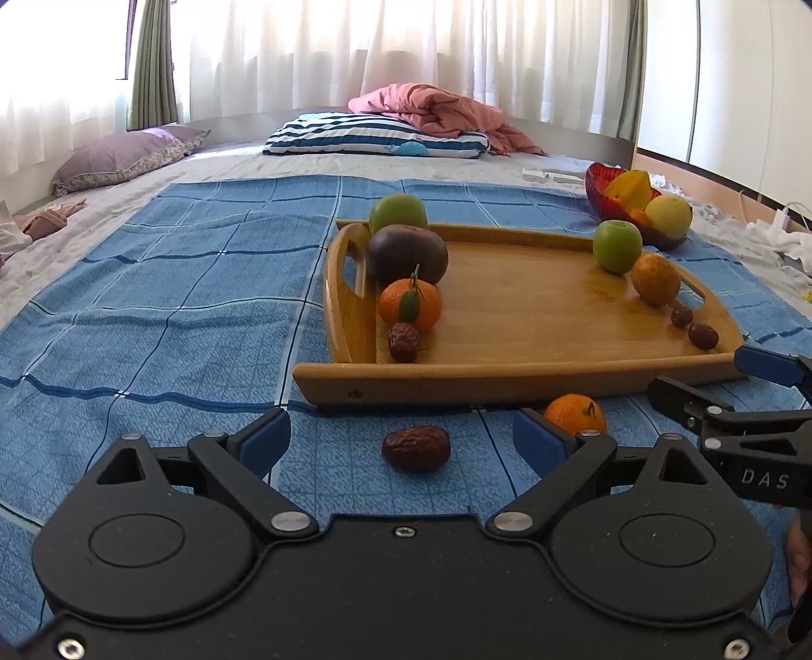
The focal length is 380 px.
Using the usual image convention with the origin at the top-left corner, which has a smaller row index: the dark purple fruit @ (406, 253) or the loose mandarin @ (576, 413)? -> the dark purple fruit
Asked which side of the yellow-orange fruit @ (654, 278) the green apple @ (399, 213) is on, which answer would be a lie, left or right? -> right
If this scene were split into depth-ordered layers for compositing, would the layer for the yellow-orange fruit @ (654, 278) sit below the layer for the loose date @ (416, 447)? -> yes
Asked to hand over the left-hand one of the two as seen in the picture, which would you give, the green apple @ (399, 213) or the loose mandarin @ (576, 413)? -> the green apple
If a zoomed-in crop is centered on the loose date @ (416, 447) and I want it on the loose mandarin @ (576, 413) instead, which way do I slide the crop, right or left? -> right
